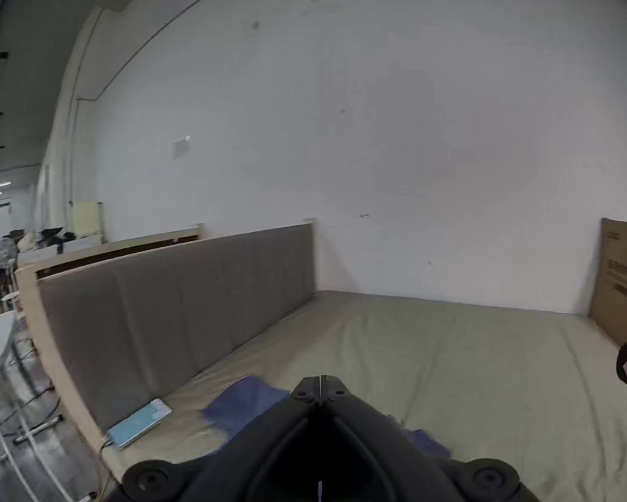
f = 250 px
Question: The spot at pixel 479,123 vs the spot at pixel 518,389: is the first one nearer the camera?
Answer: no

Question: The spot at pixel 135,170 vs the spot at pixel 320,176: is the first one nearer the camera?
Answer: no

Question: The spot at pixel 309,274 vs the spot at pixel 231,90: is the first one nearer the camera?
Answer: yes

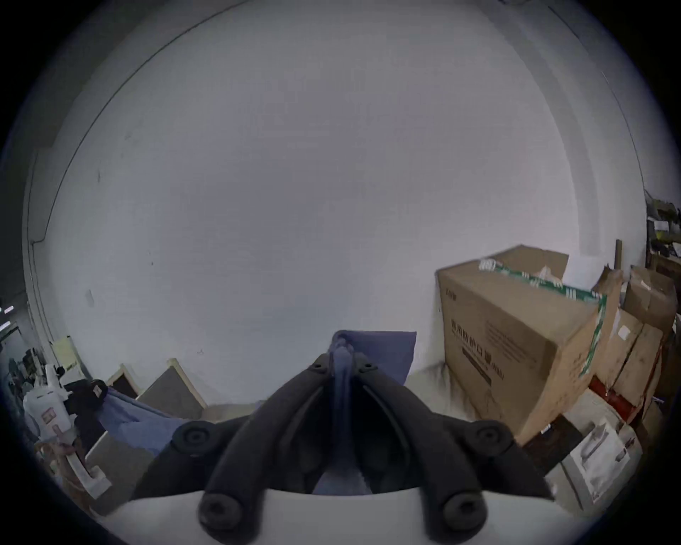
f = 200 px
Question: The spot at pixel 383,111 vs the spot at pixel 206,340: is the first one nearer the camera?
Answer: yes

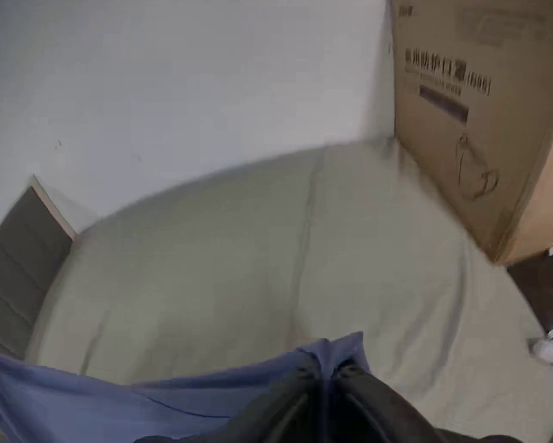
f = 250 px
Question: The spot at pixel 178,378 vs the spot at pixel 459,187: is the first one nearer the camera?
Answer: yes

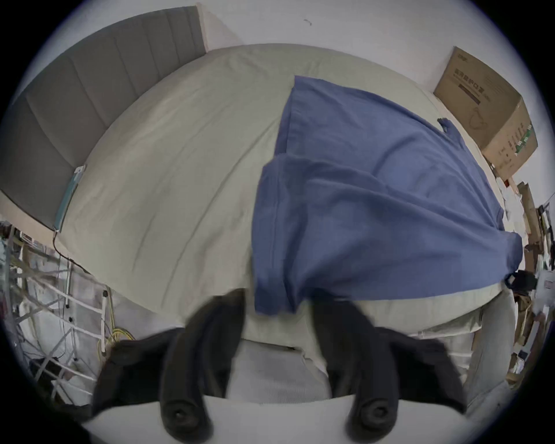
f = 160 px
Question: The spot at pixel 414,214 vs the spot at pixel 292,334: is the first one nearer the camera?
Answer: no

